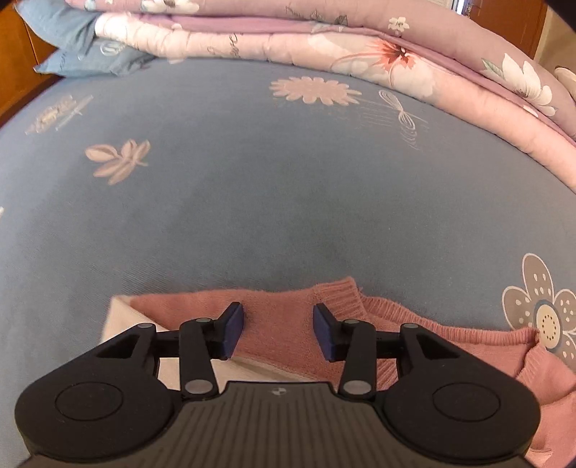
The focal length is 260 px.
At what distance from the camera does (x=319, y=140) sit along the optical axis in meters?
0.293

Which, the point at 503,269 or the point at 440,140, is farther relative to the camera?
the point at 440,140

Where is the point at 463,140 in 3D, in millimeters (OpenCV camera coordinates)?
(300, -173, 332)

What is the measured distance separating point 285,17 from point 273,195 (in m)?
0.411

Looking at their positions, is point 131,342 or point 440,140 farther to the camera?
point 440,140

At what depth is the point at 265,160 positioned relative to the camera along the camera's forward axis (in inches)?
10.63

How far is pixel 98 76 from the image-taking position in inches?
19.51

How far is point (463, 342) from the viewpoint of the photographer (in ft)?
0.509

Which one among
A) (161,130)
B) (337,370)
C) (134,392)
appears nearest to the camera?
(134,392)

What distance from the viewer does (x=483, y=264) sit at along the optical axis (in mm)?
206

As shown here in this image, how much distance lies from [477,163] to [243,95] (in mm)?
364

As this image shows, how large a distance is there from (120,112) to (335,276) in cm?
42.0

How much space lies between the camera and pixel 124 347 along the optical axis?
74mm

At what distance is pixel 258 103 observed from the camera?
1.130 ft

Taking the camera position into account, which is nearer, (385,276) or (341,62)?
(385,276)

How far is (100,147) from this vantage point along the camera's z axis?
11.58 inches

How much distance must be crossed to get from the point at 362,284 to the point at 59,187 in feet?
1.196

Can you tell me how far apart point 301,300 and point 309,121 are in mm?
246

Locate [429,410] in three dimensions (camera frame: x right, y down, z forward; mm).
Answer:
(33, 36, 45)

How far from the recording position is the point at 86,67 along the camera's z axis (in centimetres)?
46.5

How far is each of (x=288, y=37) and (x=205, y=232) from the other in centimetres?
43.3

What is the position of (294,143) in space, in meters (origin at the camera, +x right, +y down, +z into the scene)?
(0.018, -0.117, 0.287)

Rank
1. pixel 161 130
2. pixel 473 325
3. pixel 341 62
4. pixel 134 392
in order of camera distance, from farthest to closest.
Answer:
pixel 341 62 > pixel 161 130 > pixel 473 325 > pixel 134 392
